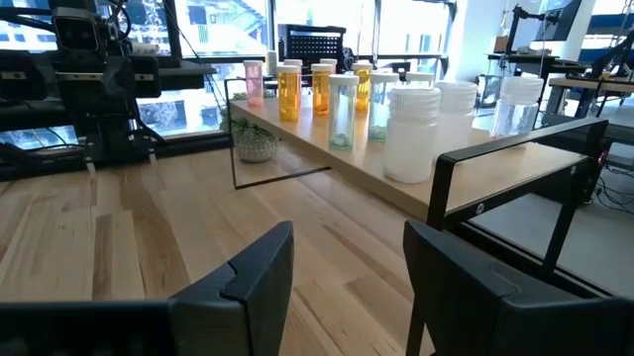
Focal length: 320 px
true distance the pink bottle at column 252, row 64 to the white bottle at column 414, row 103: 12 inches.
